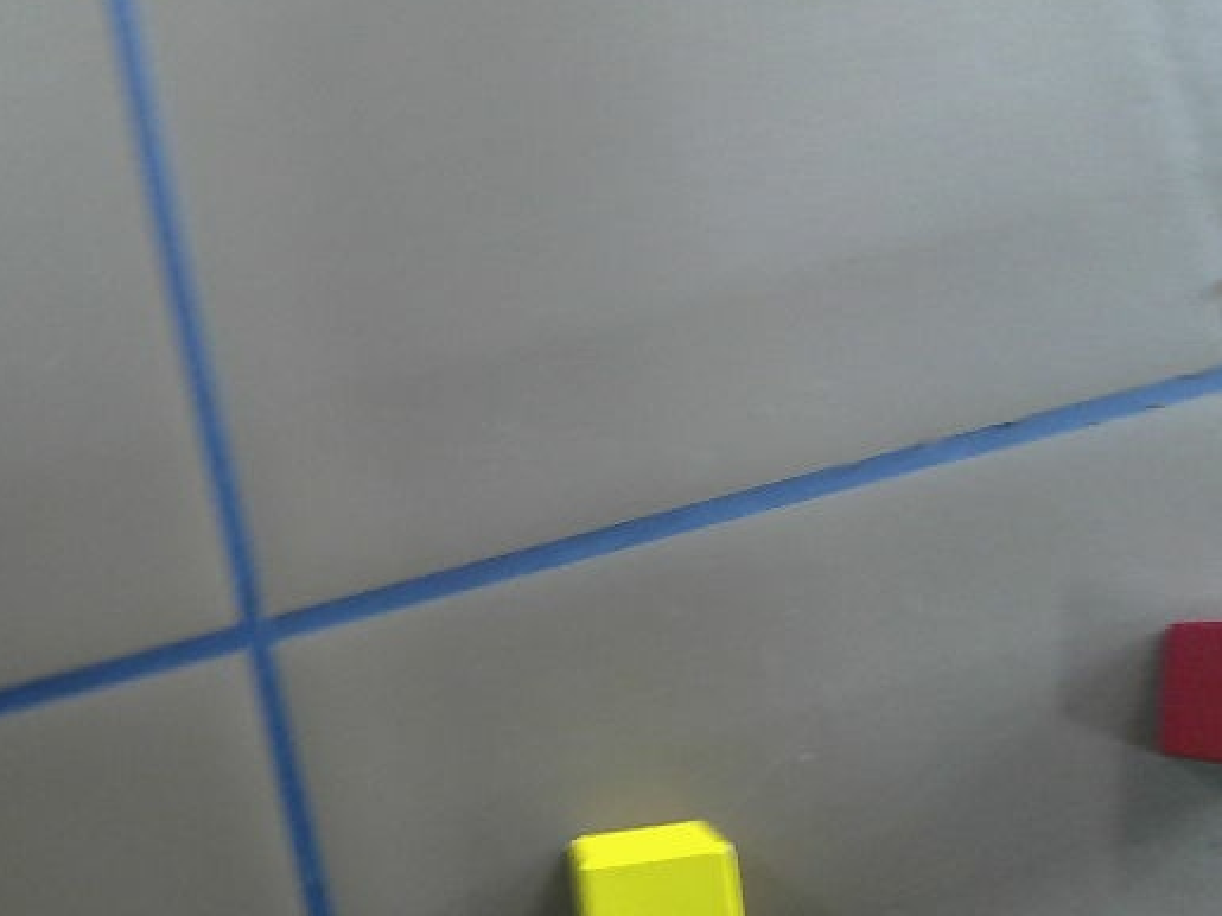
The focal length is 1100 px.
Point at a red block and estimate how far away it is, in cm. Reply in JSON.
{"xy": [1201, 656], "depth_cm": 39.6}
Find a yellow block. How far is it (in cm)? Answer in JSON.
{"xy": [658, 891], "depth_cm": 35.7}
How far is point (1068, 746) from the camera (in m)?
0.410
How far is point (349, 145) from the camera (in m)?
0.435
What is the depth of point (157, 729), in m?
0.413
